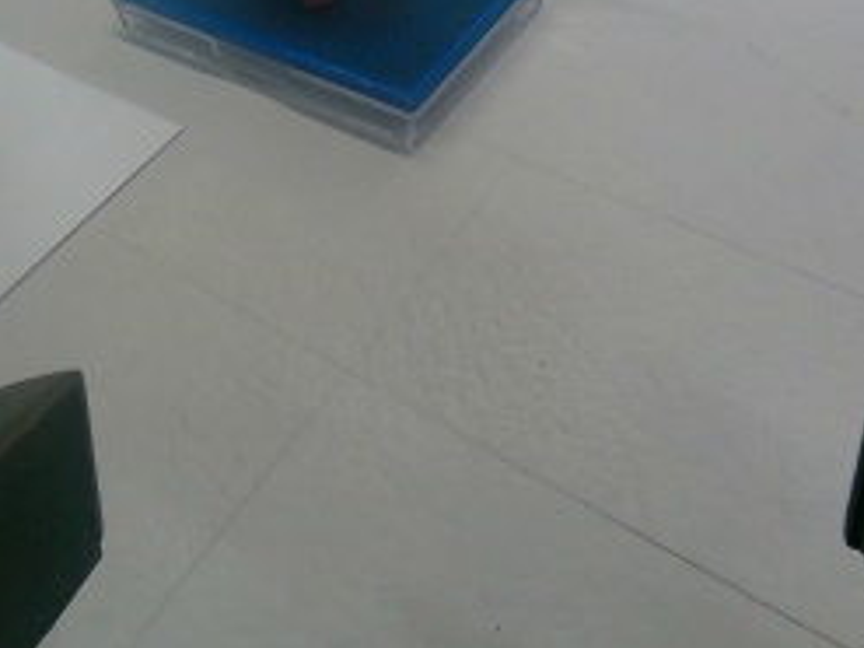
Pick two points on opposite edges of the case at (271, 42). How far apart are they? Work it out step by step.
True size ≈ 14.0 cm
Edges: (138, 42), (505, 42)
Apparent size = 505 - 138 = 367 px
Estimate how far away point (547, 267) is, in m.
0.219
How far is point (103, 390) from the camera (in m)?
0.208
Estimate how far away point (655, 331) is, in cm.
20.5
